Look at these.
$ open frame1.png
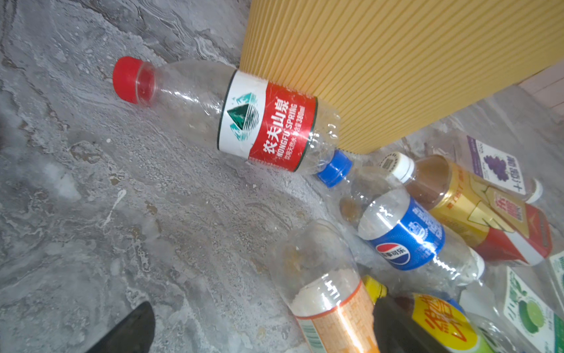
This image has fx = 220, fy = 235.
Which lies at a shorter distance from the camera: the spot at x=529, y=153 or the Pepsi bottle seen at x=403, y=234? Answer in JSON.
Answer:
{"result": "Pepsi bottle seen at x=403, y=234"}
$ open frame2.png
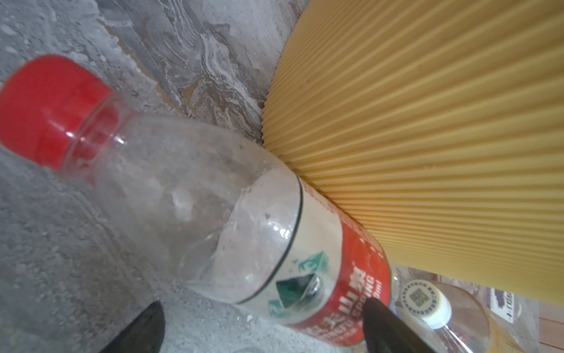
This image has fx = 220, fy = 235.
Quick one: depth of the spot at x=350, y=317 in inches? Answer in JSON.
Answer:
{"result_in": 3.3}
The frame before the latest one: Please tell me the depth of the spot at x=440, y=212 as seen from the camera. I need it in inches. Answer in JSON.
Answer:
{"result_in": 9.0}
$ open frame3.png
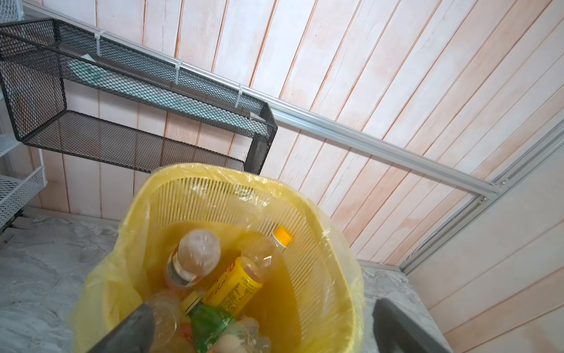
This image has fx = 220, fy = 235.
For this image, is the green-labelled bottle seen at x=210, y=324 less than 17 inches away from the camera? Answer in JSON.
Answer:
{"result": true}
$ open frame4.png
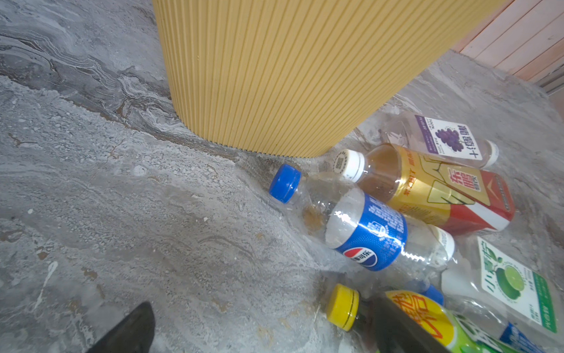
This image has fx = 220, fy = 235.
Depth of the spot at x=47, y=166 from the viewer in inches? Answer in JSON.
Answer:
{"result_in": 6.5}
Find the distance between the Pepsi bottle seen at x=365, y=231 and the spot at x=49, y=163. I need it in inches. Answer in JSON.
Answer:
{"result_in": 10.2}
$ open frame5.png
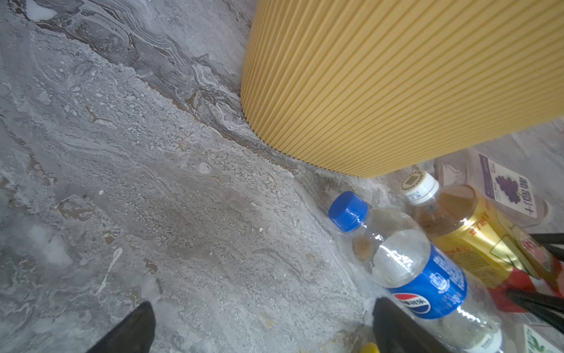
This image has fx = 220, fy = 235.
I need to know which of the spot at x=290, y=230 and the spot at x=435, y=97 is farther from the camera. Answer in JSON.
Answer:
{"result": "spot at x=290, y=230"}
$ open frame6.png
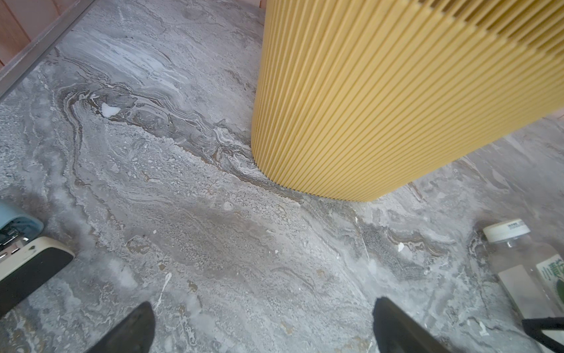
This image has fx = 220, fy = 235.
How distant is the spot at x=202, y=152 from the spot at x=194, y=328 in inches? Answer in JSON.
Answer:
{"result_in": 6.8}
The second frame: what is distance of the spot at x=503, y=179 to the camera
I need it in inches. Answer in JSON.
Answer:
{"result_in": 2.7}
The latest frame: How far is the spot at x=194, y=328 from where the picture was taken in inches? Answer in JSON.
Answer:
{"result_in": 7.4}
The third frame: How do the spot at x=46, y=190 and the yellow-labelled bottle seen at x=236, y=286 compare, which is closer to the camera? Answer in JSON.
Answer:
{"result": "yellow-labelled bottle seen at x=236, y=286"}
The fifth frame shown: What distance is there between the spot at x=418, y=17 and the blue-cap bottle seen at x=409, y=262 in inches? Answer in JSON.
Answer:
{"result_in": 6.1}
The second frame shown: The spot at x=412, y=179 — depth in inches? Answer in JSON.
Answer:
{"result_in": 3.4}
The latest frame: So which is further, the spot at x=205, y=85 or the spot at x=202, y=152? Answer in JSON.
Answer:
{"result": "spot at x=205, y=85"}
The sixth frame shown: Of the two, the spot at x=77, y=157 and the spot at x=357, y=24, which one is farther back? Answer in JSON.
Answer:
{"result": "spot at x=77, y=157"}
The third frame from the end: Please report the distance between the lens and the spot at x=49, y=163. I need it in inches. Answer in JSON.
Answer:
{"result_in": 6.5}
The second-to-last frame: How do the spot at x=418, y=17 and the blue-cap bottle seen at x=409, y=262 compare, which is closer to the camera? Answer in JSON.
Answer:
{"result": "spot at x=418, y=17"}
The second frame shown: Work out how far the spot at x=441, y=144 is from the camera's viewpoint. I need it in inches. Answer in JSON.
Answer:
{"result_in": 2.9}
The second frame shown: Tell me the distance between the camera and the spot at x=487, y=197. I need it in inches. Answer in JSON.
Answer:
{"result_in": 2.9}
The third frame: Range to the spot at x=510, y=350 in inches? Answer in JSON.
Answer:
{"result_in": 24.4}
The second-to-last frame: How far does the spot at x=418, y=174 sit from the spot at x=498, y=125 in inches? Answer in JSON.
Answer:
{"result_in": 3.8}
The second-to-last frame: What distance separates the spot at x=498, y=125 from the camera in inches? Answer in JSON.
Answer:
{"result_in": 5.6}
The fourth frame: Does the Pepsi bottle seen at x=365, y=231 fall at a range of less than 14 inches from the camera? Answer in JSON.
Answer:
{"result": true}
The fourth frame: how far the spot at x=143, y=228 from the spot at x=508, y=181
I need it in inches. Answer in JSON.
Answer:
{"result_in": 20.7}
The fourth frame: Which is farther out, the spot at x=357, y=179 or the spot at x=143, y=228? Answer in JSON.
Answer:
{"result": "spot at x=357, y=179"}
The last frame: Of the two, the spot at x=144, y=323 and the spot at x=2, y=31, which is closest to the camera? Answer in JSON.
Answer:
{"result": "spot at x=144, y=323"}
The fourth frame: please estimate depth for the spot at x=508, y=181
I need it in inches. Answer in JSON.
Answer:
{"result_in": 15.5}
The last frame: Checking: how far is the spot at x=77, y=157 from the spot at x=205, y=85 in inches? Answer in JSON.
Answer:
{"result_in": 6.8}
